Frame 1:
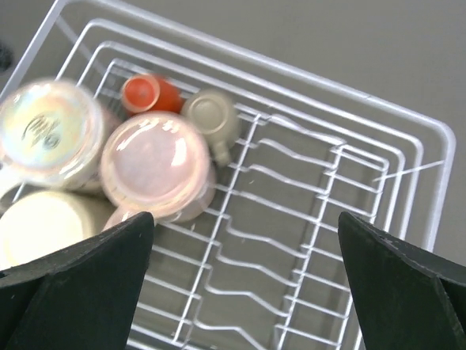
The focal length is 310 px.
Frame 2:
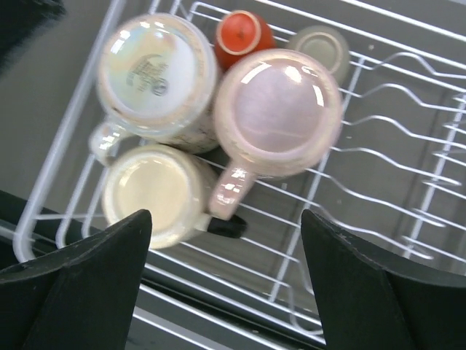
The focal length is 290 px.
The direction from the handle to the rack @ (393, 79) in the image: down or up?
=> up
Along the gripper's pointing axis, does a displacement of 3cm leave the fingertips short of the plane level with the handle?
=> yes
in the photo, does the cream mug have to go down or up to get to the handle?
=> down
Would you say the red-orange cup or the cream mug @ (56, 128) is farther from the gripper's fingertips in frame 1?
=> the red-orange cup
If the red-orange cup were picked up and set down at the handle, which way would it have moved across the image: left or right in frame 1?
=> right
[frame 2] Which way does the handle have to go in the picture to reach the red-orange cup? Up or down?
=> up
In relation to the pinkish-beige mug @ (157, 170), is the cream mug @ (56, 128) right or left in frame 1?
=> left
